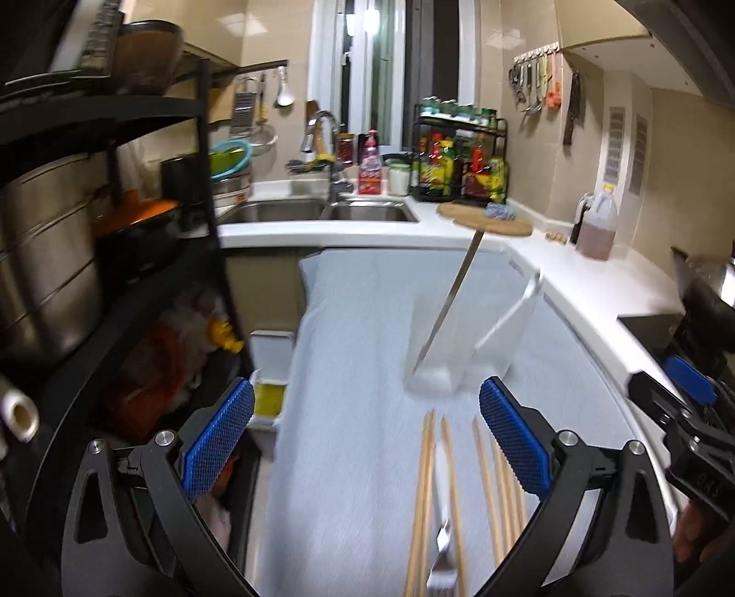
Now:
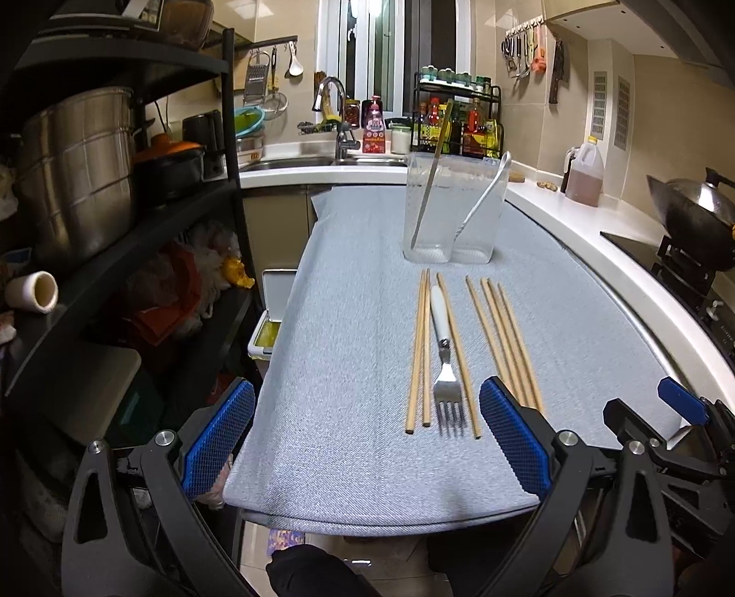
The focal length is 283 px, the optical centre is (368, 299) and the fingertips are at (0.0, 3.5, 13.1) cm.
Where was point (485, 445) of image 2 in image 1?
out of view
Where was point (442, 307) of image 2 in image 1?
[445, 475]
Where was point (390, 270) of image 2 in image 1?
[390, 415]
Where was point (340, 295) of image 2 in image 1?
[332, 457]
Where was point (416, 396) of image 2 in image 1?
[411, 594]
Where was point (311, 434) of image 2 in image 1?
out of view
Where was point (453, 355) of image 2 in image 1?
[452, 539]
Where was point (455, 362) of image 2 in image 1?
[453, 547]
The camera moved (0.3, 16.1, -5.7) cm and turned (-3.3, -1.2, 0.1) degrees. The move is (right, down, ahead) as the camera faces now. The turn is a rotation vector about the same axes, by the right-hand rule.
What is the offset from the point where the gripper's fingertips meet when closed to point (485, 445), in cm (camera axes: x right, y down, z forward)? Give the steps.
In image 1: out of view, so can't triangulate
Estimated depth ≈ 17.9 cm
Right of the camera ≈ 8.8 cm
Down from the camera ≈ 11.0 cm
From the fingertips = (right, down, depth) - fingertips = (8.8, 11.0, 17.9) - (0.0, 3.5, 13.1) = (8.8, 7.5, 4.8) cm
Between the fingers? no
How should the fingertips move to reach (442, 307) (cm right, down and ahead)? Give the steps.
In image 1: (445, 475)
Lens distortion: too large to triangulate
Estimated depth ≈ 30.6 cm
Right of the camera ≈ 8.2 cm
Down from the camera ≈ 0.9 cm
From the fingertips = (right, down, depth) - fingertips = (8.2, 0.9, 30.6) - (0.0, 3.5, 13.1) = (8.2, -2.6, 17.5) cm
Between the fingers? no
